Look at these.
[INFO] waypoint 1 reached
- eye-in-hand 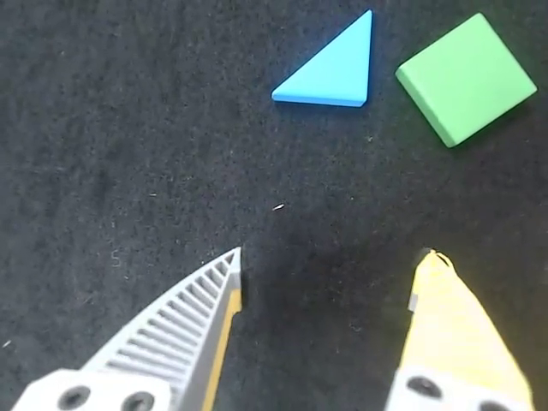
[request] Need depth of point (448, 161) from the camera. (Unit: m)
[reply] 0.145m
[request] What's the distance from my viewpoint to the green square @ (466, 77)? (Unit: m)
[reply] 0.138m
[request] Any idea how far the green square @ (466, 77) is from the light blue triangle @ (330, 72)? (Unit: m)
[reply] 0.048m
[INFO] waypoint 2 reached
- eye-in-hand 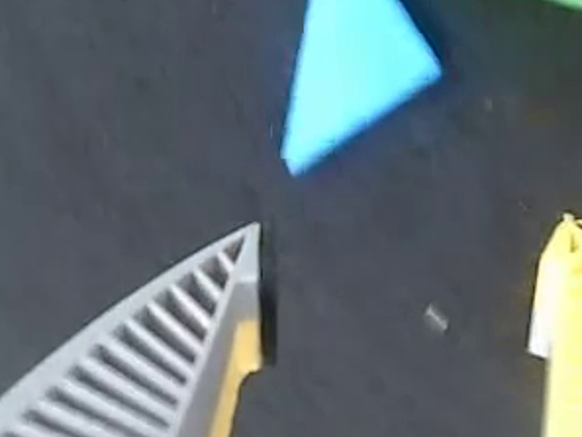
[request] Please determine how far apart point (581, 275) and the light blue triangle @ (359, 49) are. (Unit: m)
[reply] 0.057m
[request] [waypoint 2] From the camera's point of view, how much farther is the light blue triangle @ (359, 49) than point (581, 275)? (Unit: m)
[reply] 0.035m
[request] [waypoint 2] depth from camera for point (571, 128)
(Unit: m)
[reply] 0.155m
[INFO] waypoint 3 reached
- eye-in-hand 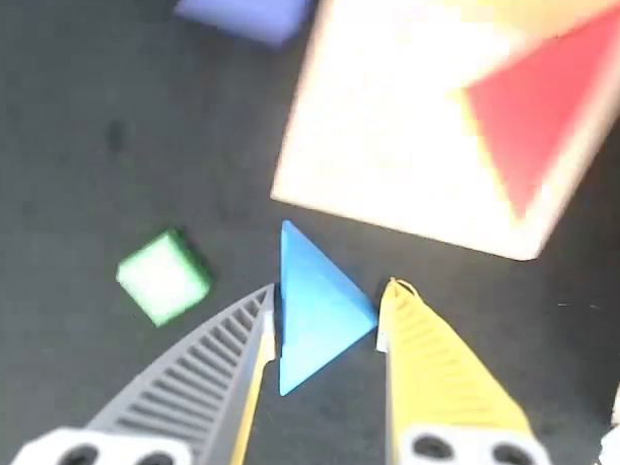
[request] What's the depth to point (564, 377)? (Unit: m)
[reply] 0.238m
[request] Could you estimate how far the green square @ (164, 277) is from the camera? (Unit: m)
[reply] 0.233m
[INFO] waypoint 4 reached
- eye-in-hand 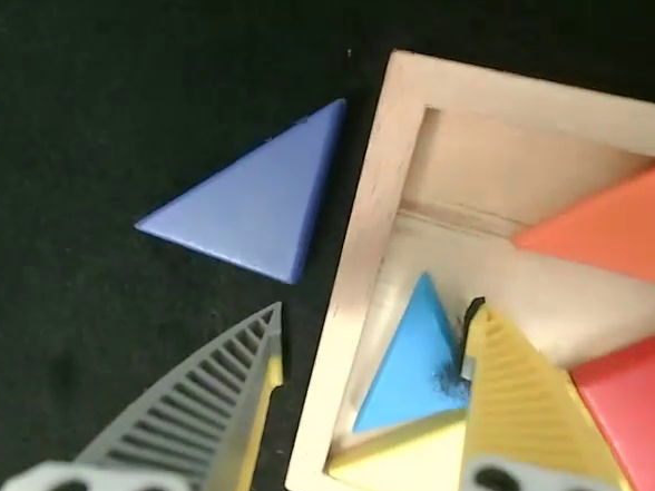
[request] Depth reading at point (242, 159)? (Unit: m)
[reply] 0.124m
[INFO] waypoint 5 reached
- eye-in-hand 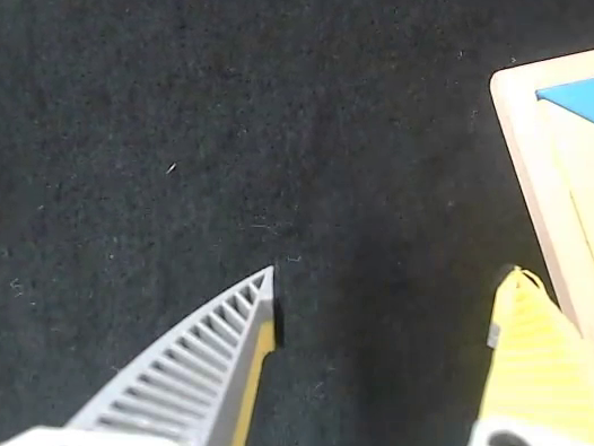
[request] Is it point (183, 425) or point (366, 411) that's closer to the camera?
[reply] Point (183, 425)
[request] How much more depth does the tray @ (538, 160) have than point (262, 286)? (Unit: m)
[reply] 0.038m
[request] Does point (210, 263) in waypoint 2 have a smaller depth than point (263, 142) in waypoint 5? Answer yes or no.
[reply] Yes
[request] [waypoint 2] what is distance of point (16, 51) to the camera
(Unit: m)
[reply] 0.177m
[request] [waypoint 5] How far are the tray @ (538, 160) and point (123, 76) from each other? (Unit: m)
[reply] 0.145m
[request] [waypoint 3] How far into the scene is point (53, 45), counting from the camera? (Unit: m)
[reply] 0.199m
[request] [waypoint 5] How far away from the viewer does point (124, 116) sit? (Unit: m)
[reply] 0.183m
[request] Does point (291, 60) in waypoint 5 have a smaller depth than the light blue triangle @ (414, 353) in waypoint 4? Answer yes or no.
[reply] No
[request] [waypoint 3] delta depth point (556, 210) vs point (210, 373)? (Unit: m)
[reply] 0.107m
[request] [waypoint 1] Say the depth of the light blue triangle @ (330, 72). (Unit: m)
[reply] 0.140m
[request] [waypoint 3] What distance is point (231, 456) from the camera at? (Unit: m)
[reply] 0.088m
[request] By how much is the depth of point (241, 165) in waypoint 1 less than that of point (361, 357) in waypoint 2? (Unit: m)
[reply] 0.030m
